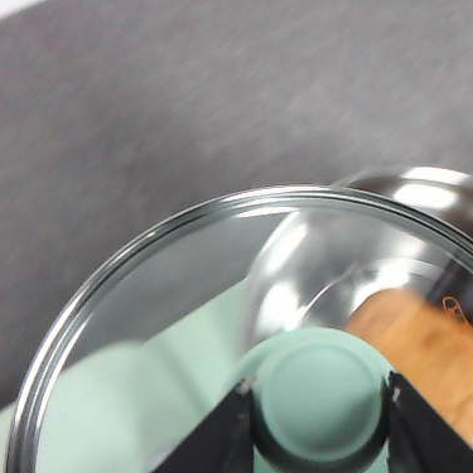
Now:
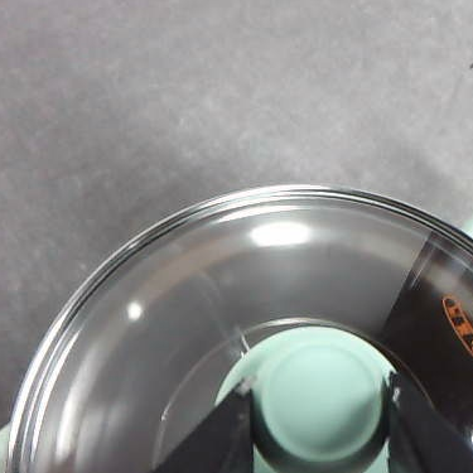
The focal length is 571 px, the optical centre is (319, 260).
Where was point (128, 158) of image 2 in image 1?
[249, 129]
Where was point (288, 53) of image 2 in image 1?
[384, 50]
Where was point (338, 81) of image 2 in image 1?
[425, 77]
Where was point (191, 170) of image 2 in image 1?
[299, 143]
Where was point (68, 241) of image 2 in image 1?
[201, 192]
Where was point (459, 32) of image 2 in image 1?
out of view
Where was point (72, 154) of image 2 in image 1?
[204, 122]
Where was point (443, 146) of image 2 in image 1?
out of view
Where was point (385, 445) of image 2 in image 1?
on the gripper
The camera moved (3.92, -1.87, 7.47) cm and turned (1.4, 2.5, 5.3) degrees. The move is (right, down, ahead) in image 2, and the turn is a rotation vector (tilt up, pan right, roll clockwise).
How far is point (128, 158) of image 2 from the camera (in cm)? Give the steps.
Match in image 1: (249, 129)
Lens distortion: small
Without the rotation = (249, 129) rotated by (-1.4, -2.5, -5.3) degrees = (213, 151)
Parallax in x = 213 - 128 = 85 px
Pixels from centre = 213 - 319 = -106 px
Depth = (focal length * move right - pixels from centre * move ahead) / parallax = (571 * 3.92 - (-106) * 7.47) / 85 = (2238.32 - (-791.82)) / 85 = 3030.14 / 85 = 35.6 cm
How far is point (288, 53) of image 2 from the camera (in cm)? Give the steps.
Match in image 1: (384, 50)
Lens distortion: small
Without the rotation = (384, 50) rotated by (-1.4, -2.5, -5.3) degrees = (340, 62)
Parallax in x = 340 - 288 = 52 px
Pixels from centre = 340 - 319 = 21 px
Depth = (focal length * move right - pixels from centre * move ahead) / parallax = (571 * 3.92 - 21 * 7.47) / 52 = (2238.32 - 156.87) / 52 = 2081.45 / 52 = 40.0 cm
